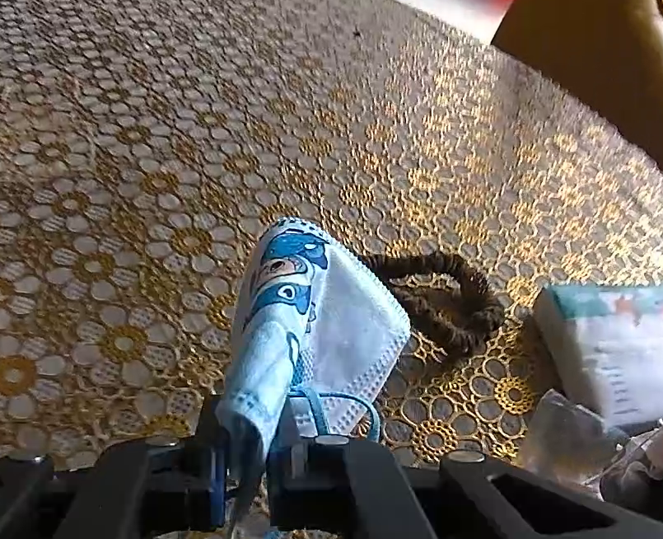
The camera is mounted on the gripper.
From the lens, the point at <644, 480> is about 17 centimetres away.
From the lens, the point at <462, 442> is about 25 centimetres away.
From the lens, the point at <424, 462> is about 24 centimetres away.
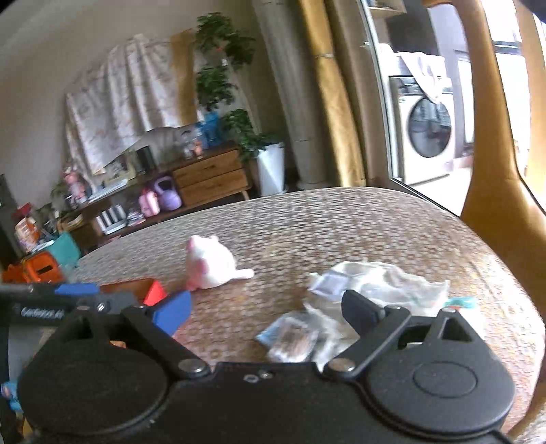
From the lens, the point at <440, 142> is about 154 centimetres away.
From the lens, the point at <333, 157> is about 162 centimetres away.
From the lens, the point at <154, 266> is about 60 centimetres away.
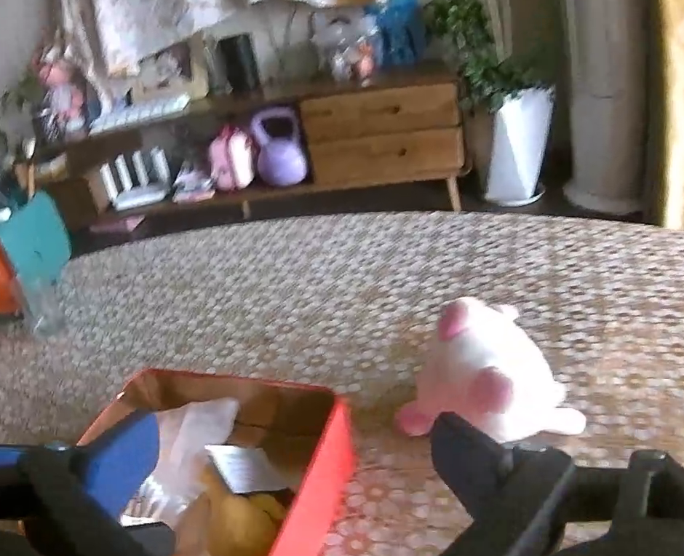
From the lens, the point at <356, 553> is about 32 centimetres away.
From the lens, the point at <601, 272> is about 55 centimetres away.
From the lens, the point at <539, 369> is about 35 centimetres away.
